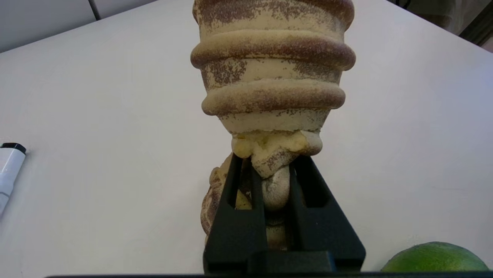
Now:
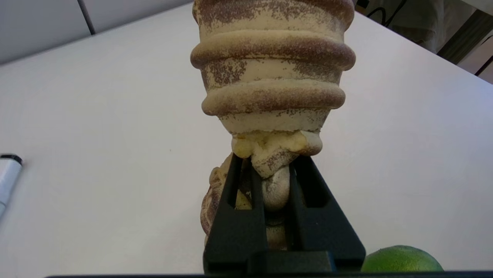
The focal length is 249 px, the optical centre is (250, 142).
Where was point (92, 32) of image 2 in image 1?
[97, 17]
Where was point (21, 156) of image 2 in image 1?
[24, 145]
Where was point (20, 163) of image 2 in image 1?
[23, 153]
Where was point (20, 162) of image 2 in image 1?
[23, 151]
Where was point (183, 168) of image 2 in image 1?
[195, 158]
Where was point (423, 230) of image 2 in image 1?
[457, 225]
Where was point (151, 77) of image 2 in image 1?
[158, 63]
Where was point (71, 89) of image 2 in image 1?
[75, 76]
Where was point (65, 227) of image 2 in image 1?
[71, 220]
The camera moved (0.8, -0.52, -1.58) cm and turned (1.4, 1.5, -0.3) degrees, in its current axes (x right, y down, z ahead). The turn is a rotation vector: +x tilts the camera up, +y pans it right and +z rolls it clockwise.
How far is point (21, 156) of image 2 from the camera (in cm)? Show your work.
Same point in image 1: (24, 145)
Lens distortion: small
With the camera's turn undone = (24, 145) rotated by (-1.4, -1.5, 0.3) degrees = (12, 150)
Parallax in x = 12 - 21 = -9 px, too small to triangulate
Depth ≈ 20.5 cm
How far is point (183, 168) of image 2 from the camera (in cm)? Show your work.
Same point in image 1: (195, 158)
Lens distortion: small
With the camera's turn undone = (195, 158) rotated by (-1.4, -1.5, 0.3) degrees = (188, 164)
Parallax in x = 188 - 183 = 5 px, too small to triangulate
Depth ≈ 21.7 cm
